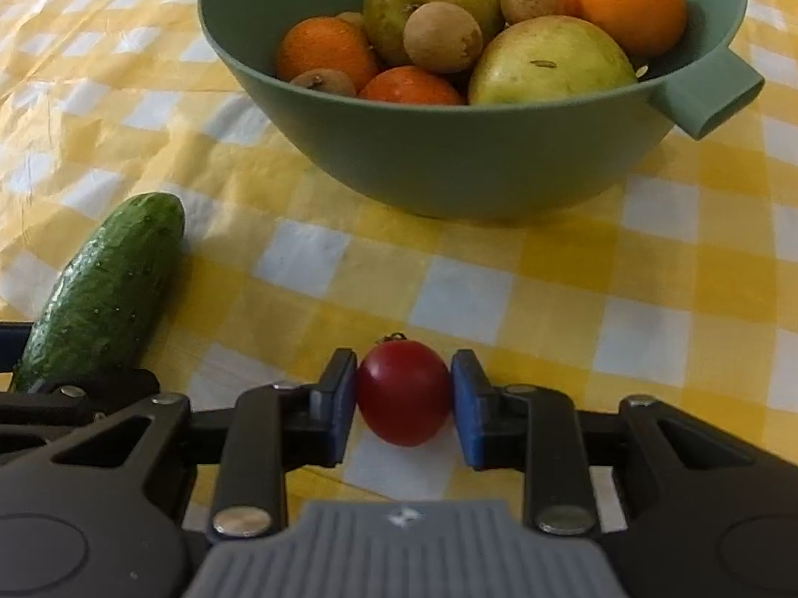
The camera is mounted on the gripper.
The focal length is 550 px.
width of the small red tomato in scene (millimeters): 27
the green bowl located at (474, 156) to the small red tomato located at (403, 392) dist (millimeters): 62
